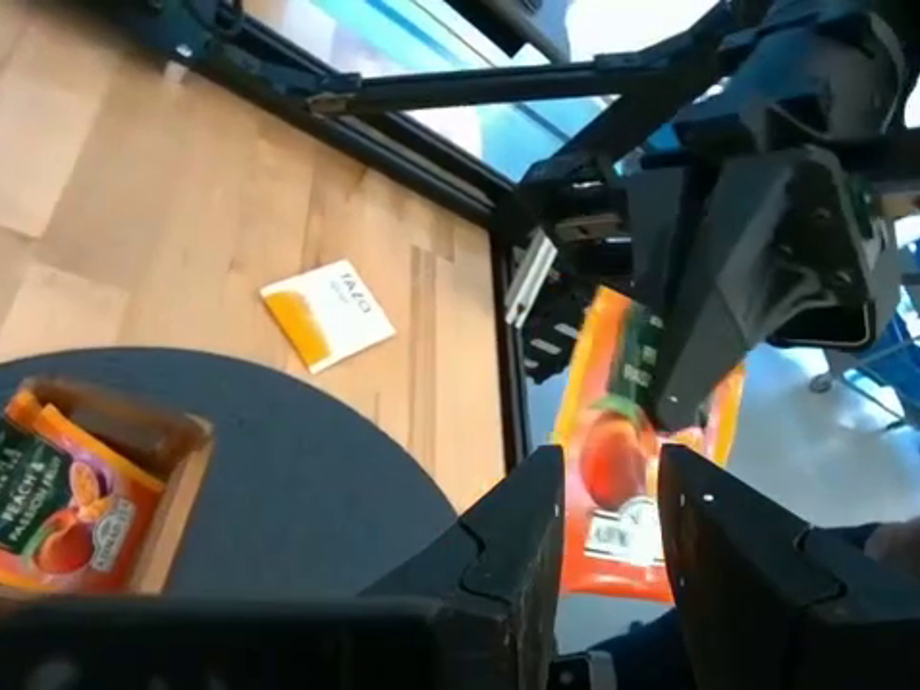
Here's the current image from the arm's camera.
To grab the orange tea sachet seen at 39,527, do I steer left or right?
left
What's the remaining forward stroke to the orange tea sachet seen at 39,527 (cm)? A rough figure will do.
~12 centimeters
